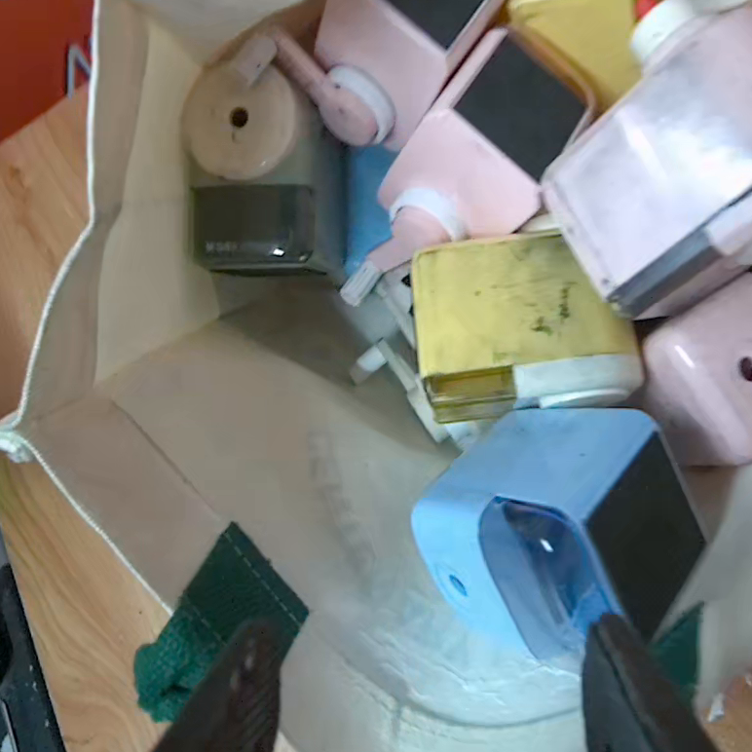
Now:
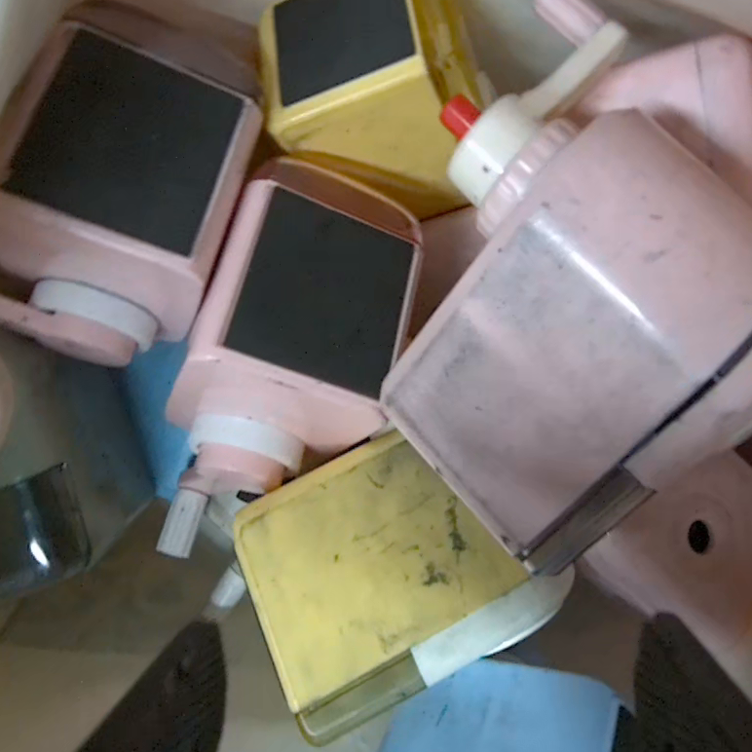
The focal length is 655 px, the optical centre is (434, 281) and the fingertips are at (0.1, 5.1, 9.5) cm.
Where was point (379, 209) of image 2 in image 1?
[570, 78]
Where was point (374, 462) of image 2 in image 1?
[519, 243]
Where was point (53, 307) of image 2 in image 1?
[339, 83]
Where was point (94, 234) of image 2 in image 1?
[397, 18]
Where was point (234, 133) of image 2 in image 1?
out of view
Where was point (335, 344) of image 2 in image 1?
[520, 139]
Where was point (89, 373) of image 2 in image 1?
[334, 150]
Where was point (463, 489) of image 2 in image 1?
[584, 244]
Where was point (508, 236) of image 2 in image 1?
[662, 65]
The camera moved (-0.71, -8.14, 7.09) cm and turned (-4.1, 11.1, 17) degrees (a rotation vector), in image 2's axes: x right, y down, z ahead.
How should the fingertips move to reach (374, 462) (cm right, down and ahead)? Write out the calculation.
Same point in image 1: (519, 243)
Lens distortion: small
With the camera's turn undone = (519, 243) rotated by (4.1, -11.1, -17) degrees = (372, 192)
Shift in y = 192 - 462 = -270 px
Pixels from centre = 192 - 281 = -89 px
Depth = (focal length · move down - pixels from centre · move ahead) / shift = (655 · (-8.14) - (-89) · 7.09) / (-270) = (-5331.7 - (-631.01)) / (-270) = -4700.69 / (-270) = 17.4 cm
Right of the camera ≈ -1.6 cm
Down from the camera ≈ 4.5 cm
Offset = (right, down, depth) - fingertips = (-1.6, 4.5, 17.4) - (0.1, 5.1, 9.5) = (-1.7, -0.6, 7.9) cm
If I closed now, would that point be between the fingertips? no
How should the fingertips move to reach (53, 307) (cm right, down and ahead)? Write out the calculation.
Same point in image 1: (339, 83)
Lens distortion: small, but non-square pixels can throw off triangulation
Depth ≈ 18.2 cm
Right of the camera = (x - centre x) · depth / focal length = (53 - 434) · 18.2 / 655 = -10.6 cm
Down from the camera = (y - centre y) · depth / focal length = (307 - 281) · 18.2 / 655 = 0.7 cm
Offset = (right, down, depth) - fingertips = (-10.6, 0.7, 18.2) - (0.1, 5.1, 9.5) = (-10.7, -4.4, 8.7) cm
If I closed now, would that point be between the fingertips? no
